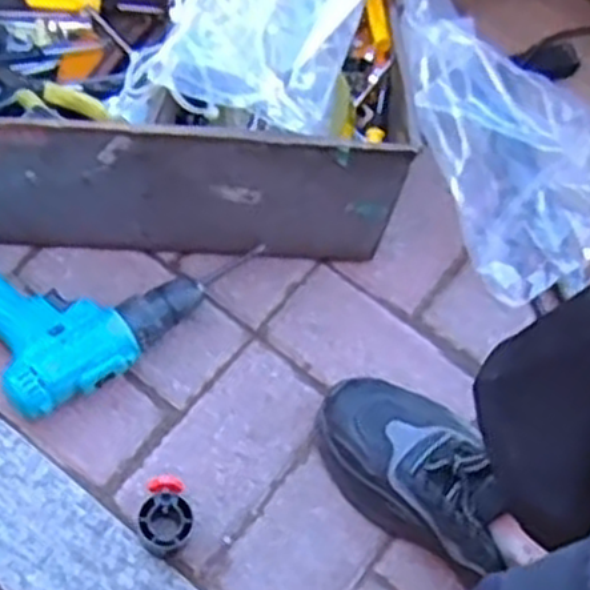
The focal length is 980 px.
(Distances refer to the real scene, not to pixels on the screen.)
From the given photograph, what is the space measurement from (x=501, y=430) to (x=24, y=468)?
0.376 m

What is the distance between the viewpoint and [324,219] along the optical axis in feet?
2.726

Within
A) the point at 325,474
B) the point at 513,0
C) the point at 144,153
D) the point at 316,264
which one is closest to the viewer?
the point at 144,153

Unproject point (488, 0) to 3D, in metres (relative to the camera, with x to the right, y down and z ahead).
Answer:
(0.197, -0.303, 1.049)

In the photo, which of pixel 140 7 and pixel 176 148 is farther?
pixel 140 7

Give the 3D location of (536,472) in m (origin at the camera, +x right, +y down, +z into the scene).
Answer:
(0.153, 0.113, 0.639)

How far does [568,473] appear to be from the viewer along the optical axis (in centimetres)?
62.0

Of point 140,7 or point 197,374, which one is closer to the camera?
point 197,374

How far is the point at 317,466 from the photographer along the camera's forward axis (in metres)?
0.826

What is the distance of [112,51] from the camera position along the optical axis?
950mm

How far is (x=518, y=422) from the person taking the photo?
654 millimetres

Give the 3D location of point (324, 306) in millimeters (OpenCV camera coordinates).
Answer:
(26, 11, 887)

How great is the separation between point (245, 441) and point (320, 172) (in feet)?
0.765

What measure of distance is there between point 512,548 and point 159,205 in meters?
0.379

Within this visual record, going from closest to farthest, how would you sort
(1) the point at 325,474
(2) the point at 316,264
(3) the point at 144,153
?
(3) the point at 144,153
(1) the point at 325,474
(2) the point at 316,264

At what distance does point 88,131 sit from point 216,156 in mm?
100

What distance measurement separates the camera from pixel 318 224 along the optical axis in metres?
0.838

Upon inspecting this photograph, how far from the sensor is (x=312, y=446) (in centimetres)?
83.3

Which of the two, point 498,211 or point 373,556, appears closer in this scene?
point 373,556

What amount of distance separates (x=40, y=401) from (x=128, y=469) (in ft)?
0.309

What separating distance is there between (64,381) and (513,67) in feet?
1.580

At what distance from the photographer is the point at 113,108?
83.7 cm

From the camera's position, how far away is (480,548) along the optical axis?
702mm
